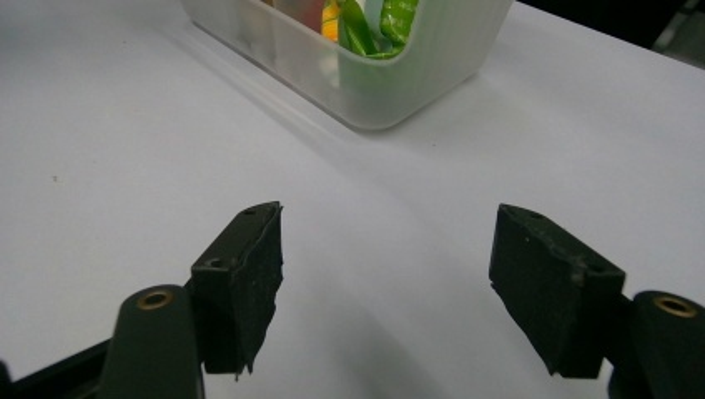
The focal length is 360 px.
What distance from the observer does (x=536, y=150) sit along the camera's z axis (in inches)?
8.43

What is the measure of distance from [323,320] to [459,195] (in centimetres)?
9.5

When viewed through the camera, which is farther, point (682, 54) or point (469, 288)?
point (682, 54)

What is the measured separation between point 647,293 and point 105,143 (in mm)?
239

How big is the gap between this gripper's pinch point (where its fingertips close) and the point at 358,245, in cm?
5.4

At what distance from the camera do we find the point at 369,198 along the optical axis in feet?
0.600

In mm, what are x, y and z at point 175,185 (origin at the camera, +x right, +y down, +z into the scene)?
(-90, -7, 183)

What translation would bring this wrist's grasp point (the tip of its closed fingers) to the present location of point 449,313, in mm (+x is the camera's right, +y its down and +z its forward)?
(30, 39, 33)

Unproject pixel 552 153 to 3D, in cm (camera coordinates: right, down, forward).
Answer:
(11.9, -2.7, 21.3)

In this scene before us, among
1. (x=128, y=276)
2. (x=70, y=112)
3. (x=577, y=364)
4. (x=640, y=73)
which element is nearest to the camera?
(x=577, y=364)

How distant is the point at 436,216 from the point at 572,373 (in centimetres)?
10.9

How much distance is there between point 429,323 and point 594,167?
0.144 metres

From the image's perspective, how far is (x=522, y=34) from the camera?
1.037 feet

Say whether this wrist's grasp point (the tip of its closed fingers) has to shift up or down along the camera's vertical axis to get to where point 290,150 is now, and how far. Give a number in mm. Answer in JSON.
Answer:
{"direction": "up", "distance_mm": 34}

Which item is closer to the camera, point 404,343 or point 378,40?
point 404,343

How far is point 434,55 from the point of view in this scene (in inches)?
7.56

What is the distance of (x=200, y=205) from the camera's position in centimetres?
17.6

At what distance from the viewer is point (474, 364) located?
13.2cm

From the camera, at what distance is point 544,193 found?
0.191 m

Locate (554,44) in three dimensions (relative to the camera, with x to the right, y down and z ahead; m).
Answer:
(0.173, -0.133, 0.307)

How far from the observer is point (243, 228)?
83 mm

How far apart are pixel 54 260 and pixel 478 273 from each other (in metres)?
0.182

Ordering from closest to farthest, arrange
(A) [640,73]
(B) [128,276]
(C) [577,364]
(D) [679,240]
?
(C) [577,364] < (B) [128,276] < (D) [679,240] < (A) [640,73]

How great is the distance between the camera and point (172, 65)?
10.00 inches

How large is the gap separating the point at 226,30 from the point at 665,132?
30.3 cm

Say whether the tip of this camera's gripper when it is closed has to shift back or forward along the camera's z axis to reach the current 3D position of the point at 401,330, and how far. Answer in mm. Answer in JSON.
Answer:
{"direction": "forward", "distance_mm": 28}

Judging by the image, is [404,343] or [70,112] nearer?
[404,343]
